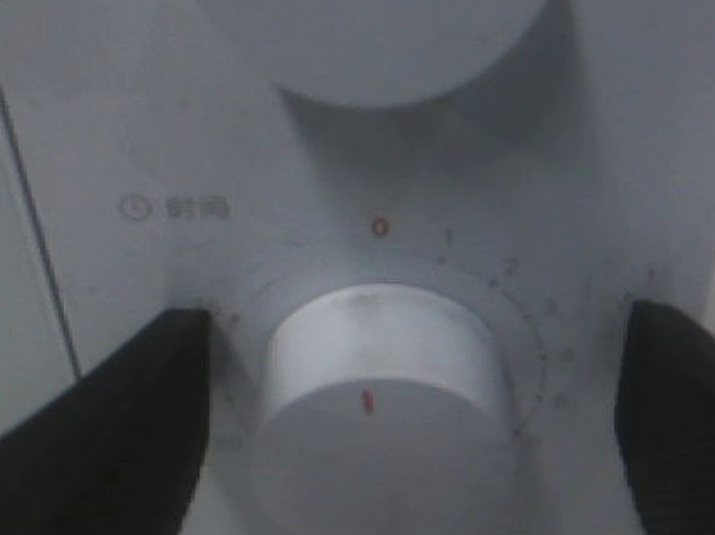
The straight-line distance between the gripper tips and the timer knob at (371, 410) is 0.015 meters.
